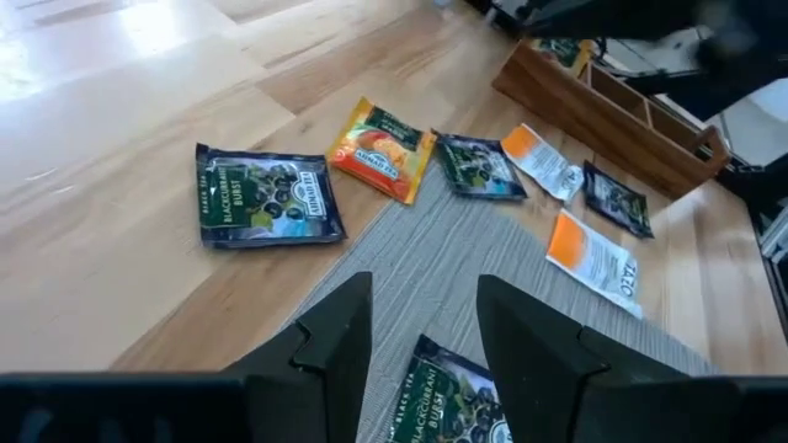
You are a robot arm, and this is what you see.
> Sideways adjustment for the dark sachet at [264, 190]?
left: 0.084 m
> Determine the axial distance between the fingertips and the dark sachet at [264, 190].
0.117 m
